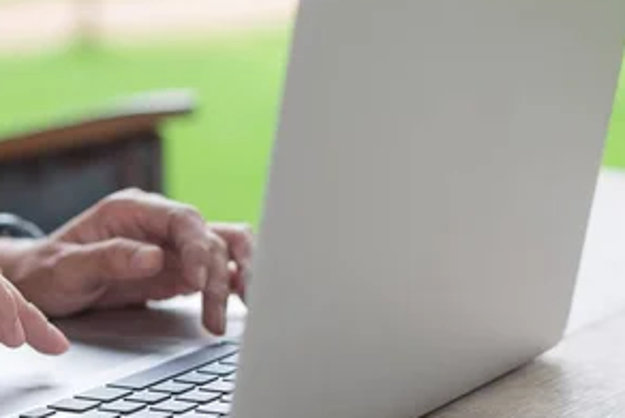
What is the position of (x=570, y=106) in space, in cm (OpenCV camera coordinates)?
(14, -5, 87)

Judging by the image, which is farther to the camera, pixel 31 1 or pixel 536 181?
pixel 31 1

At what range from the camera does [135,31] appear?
8515 millimetres

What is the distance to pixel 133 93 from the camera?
285 inches

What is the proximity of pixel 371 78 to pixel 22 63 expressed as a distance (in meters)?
7.37

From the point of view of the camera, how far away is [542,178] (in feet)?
2.82

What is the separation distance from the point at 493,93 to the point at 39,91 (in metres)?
6.60

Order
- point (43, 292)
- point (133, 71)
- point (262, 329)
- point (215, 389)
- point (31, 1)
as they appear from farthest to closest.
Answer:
point (31, 1) > point (133, 71) > point (43, 292) > point (215, 389) > point (262, 329)

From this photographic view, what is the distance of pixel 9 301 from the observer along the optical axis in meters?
0.83

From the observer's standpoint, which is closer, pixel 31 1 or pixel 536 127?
pixel 536 127

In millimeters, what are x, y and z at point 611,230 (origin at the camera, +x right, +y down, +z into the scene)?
(241, 17, 1342)

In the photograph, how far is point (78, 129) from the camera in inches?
84.2

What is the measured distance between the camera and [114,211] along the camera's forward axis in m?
1.09

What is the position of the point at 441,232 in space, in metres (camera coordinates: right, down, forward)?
(0.06, 0.01, 0.77)

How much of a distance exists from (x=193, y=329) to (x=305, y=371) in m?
0.34

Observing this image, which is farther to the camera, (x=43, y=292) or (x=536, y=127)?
(x=43, y=292)

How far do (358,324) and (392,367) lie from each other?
0.06 m

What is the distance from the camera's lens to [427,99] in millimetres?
711

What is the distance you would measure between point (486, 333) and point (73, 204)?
1377mm

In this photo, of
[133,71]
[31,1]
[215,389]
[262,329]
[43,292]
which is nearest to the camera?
[262,329]

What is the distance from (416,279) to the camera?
756 millimetres

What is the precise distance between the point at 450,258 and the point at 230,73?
272 inches

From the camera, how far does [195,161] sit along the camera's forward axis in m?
6.22
